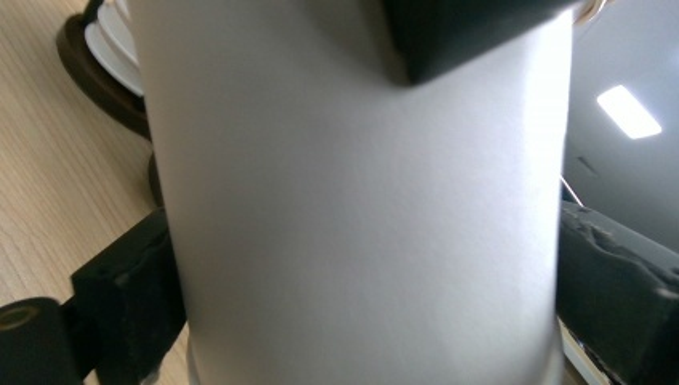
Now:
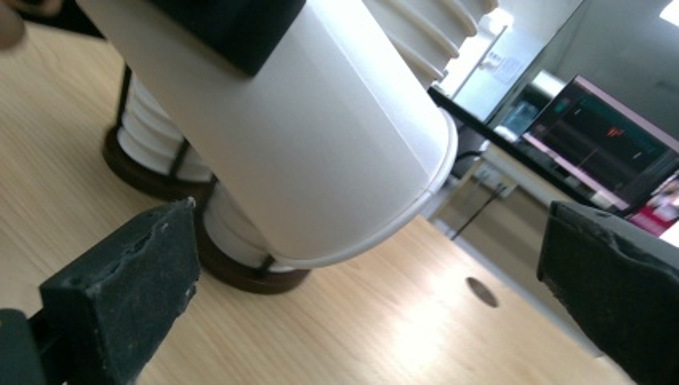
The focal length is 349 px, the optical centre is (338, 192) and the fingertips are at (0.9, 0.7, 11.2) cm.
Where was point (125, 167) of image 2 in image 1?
[83, 66]
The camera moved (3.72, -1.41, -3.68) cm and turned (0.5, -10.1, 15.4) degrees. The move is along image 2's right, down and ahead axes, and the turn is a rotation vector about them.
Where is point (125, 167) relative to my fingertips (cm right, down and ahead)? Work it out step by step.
Match in image 1: (83, 66)
Lens distortion: small
With the camera's turn undone = (83, 66) rotated by (-0.5, 10.1, -15.4) degrees = (147, 139)
Parallax in y = 139 - 167 = -28 px
Pixels from centre = 139 - 192 = -53 px
Depth = (focal length * move down - pixels from centre * move ahead) / parallax = (349 * (-1.41) - (-53) * (-3.68)) / (-28) = (-492.09 - 195.04) / (-28) = -687.13 / (-28) = 24.5 cm
Right of the camera = (x - centre x) * depth / focal length = (125 - 338) * 24.5 / 349 = -15.0 cm
Down from the camera = (y - centre y) * depth / focal length = (167 - 192) * 24.5 / 349 = -1.8 cm
Offset = (right, down, depth) - fingertips = (-15.0, -1.8, 24.5) - (0.9, 0.7, 11.2) = (-15.9, -2.5, 13.3) cm
Would closing now pinch that exact spot? no
